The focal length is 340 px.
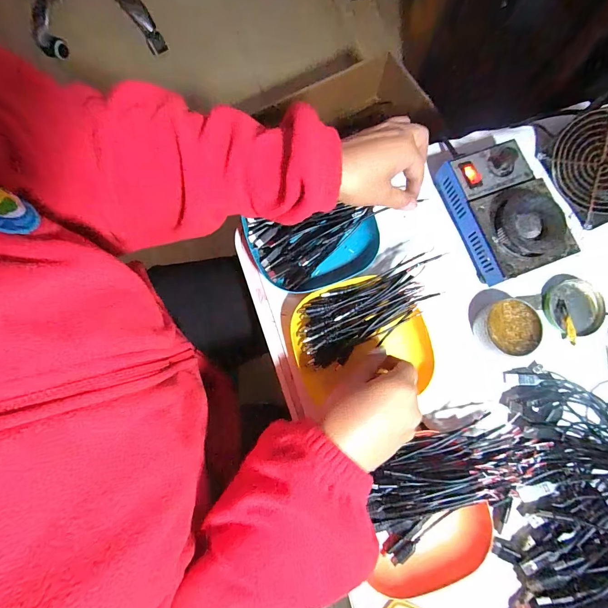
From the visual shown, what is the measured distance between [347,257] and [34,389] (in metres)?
0.307

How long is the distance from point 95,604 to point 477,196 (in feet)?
1.490

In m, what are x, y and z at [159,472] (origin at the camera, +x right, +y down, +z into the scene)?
(-0.099, 0.116, 0.233)

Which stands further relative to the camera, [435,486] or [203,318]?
[203,318]

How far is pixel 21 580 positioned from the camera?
0.156 metres

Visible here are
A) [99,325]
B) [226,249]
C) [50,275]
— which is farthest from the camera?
[226,249]

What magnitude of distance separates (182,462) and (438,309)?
304 millimetres

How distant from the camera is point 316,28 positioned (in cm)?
121.6

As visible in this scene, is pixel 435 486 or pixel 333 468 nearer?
pixel 333 468

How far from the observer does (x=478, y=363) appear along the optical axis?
1.266 ft

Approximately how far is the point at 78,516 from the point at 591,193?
559mm

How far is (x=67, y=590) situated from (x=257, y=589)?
0.124 metres

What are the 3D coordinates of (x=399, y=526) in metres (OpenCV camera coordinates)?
(0.095, 0.222, 0.333)

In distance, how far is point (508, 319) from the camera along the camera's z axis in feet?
1.255

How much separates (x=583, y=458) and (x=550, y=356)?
0.352 feet

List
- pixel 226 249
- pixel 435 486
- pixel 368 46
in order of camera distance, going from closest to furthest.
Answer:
pixel 435 486, pixel 226 249, pixel 368 46

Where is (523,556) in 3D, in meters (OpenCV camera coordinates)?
(0.214, 0.247, 0.324)

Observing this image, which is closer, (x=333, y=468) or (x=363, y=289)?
(x=333, y=468)

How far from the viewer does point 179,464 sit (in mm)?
252

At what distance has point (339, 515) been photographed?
239 millimetres

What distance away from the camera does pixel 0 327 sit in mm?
174

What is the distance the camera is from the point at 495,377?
0.381 metres

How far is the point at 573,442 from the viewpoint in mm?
348
